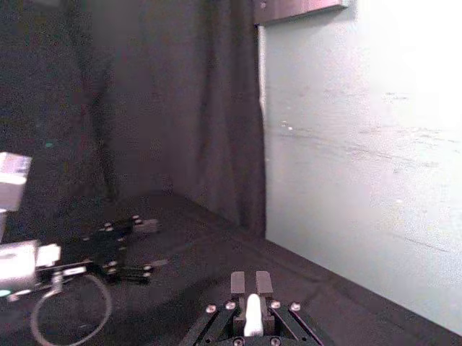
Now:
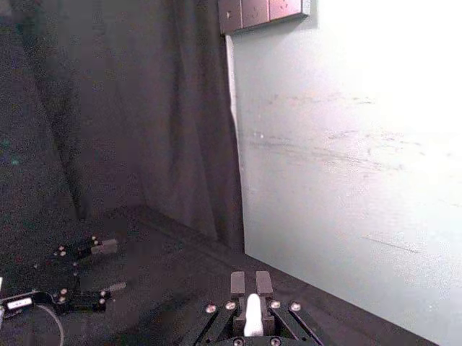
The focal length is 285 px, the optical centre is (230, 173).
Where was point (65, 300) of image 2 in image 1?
[113, 271]
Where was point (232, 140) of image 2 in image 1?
[260, 131]
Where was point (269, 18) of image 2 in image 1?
[305, 9]
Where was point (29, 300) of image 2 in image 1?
[83, 269]
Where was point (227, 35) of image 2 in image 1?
[261, 26]
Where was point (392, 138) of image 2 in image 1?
[426, 135]
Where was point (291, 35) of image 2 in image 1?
[327, 27]
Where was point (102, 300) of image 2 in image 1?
[147, 274]
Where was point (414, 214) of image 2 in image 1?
[445, 212]
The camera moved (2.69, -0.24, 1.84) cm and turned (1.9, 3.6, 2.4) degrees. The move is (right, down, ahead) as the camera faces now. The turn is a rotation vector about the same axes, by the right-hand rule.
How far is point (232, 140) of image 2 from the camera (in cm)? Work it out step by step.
In image 1: (260, 131)
Lens distortion: small
Corrected for the turn = (260, 131) rotated by (-1.9, -3.6, -2.4) degrees = (240, 140)
Parallax in x = 240 - 232 = 8 px, too small to triangulate
Estimated depth ≈ 89.2 cm
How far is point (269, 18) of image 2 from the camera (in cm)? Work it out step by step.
In image 1: (305, 9)
Lens distortion: small
Corrected for the turn = (305, 9) rotated by (-1.9, -3.6, -2.4) degrees = (278, 21)
Parallax in x = 278 - 269 = 9 px, too small to triangulate
Estimated depth ≈ 69.4 cm
